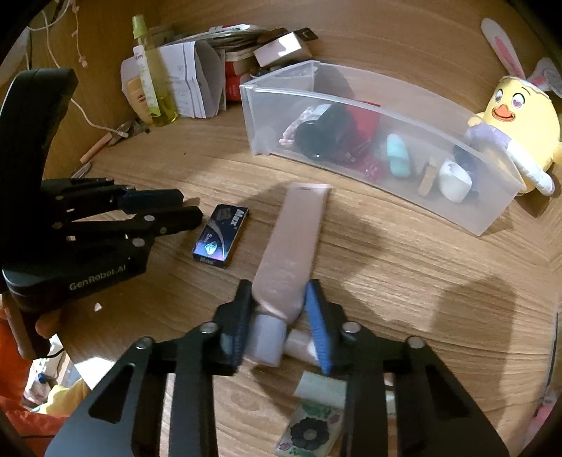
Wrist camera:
Prompt: Is the spot at (270,109) nearer than 10 centimeters to the camera or not?
[A] Yes
[B] No
Response: [B] No

Prompt: If you stretched a string from the spot at (160,147) straight to the spot at (411,226), how long would it be?
[A] 283.9 centimeters
[B] 136.9 centimeters
[C] 31.8 centimeters
[D] 66.0 centimeters
Response: [C] 31.8 centimeters

Prompt: farther from camera: the spot at (120,343) than the spot at (448,224)?
[A] No
[B] Yes
Response: [A] No

Prompt: Say which is nearer to the lens: the spot at (384,236) or the spot at (160,147).
[A] the spot at (384,236)
[B] the spot at (160,147)
Response: [A] the spot at (384,236)

